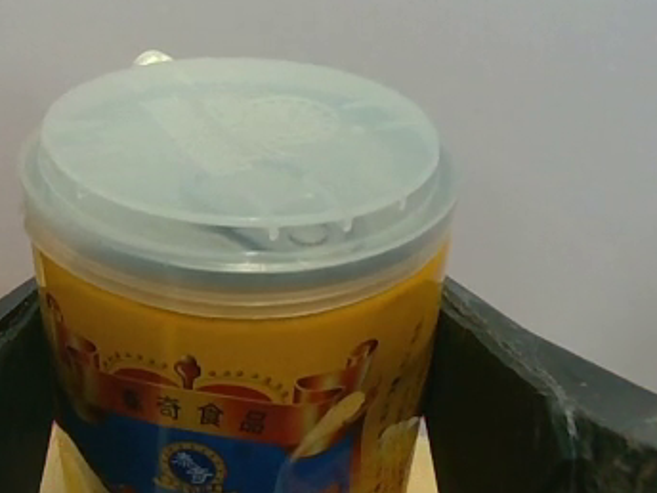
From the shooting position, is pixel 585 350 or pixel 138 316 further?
pixel 585 350

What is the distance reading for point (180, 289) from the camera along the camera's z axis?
0.085 m

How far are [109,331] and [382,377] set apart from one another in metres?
0.038

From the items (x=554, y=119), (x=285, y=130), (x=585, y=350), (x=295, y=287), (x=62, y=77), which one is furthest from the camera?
(x=585, y=350)

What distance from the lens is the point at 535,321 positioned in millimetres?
358

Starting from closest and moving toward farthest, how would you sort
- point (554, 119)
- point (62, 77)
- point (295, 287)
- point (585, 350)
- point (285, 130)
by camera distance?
point (295, 287) < point (285, 130) < point (62, 77) < point (554, 119) < point (585, 350)

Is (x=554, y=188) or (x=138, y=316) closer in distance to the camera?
(x=138, y=316)

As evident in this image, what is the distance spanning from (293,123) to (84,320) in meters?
0.044

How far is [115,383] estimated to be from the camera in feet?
0.315

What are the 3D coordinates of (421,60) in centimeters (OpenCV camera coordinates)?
(3.5, -7.1, 28.5)

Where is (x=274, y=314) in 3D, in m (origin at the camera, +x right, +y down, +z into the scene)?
(-0.007, 0.008, 0.088)

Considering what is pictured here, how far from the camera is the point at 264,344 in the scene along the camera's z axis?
0.090 m

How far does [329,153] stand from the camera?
108 millimetres

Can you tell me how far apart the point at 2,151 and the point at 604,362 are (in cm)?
29.1

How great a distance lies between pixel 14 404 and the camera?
0.111 meters

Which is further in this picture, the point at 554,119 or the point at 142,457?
the point at 554,119

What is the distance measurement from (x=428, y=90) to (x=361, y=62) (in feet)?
0.095

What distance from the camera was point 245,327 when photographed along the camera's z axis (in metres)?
0.088

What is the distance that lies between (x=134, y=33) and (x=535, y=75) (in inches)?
6.05

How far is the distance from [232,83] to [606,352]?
296 mm

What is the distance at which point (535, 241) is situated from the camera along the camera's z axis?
0.334 meters

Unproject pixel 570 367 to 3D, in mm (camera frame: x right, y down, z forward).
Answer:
(31, 15, 101)

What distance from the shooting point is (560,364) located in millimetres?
102
